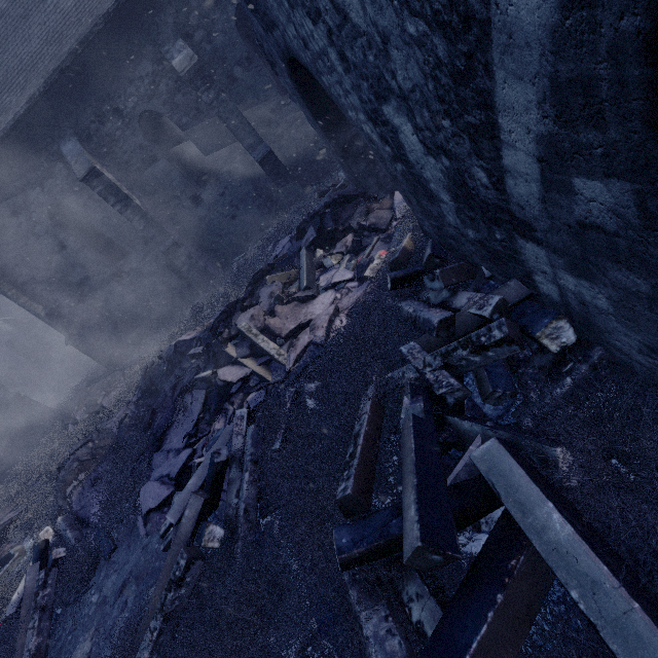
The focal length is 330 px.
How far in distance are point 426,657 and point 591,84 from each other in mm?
2227

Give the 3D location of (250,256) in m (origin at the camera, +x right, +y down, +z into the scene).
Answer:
(-2.64, -2.44, 11.05)

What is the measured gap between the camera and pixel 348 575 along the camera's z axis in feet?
7.50

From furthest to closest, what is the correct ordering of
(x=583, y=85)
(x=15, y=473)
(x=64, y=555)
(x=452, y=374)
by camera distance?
(x=15, y=473)
(x=64, y=555)
(x=452, y=374)
(x=583, y=85)

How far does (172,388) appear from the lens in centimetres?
662

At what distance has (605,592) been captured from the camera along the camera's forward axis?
140 centimetres

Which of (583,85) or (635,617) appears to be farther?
(635,617)

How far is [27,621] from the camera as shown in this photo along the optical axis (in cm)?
460

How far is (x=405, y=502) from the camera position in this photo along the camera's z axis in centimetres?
208

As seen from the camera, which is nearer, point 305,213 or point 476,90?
point 476,90

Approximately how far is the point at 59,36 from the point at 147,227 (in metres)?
5.47

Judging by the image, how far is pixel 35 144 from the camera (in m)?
10.1

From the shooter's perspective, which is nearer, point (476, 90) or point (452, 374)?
point (476, 90)

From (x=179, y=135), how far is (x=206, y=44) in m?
2.71

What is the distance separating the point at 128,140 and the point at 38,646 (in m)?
12.3

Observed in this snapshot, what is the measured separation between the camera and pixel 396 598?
2068mm

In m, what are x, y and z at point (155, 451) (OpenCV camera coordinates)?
(-3.09, 2.19, 5.86)

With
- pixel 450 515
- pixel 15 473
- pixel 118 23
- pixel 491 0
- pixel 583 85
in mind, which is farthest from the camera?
pixel 15 473

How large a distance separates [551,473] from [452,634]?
97cm

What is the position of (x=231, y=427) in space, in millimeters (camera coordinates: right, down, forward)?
(-1336, 1350, 4523)

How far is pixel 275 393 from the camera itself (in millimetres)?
4699

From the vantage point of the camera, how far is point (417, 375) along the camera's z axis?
296 cm

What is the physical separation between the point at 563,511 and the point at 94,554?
20.4 feet
